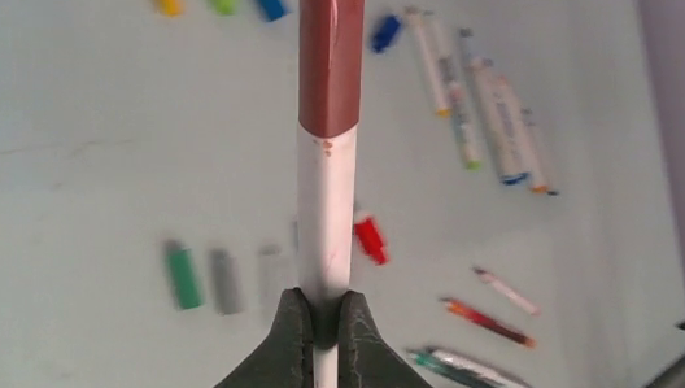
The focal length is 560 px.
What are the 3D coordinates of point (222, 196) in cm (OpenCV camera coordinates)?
(-6.8, 0.2, 31.5)

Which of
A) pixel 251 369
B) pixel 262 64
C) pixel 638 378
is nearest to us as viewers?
pixel 251 369

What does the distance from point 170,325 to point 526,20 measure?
1.494ft

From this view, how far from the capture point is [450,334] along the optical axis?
1.382 feet

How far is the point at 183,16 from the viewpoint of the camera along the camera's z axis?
31.7 cm

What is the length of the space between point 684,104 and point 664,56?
7.1cm

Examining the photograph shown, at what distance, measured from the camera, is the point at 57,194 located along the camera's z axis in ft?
0.848

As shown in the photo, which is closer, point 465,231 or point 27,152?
point 27,152

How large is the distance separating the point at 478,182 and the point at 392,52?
0.131 m

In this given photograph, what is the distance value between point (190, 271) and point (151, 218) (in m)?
0.034

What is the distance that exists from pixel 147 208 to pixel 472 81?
0.310m

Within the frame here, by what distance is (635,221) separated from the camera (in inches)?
26.14

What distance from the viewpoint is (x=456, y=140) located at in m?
0.461

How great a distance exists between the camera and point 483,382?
43.0 cm

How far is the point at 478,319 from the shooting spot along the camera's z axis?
0.435m

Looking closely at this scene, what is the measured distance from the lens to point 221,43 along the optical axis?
331mm

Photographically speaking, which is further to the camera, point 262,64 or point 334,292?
point 262,64

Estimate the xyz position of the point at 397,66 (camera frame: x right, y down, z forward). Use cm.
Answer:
(4.1, -9.5, 42.9)

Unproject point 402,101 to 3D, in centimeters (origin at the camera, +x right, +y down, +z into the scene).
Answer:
(4.5, -6.8, 42.6)

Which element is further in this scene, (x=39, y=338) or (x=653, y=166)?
(x=653, y=166)

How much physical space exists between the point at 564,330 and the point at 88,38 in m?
0.470

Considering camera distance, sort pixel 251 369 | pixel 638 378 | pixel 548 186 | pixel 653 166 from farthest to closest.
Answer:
pixel 653 166, pixel 638 378, pixel 548 186, pixel 251 369

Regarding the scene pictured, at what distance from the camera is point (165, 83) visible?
303 millimetres
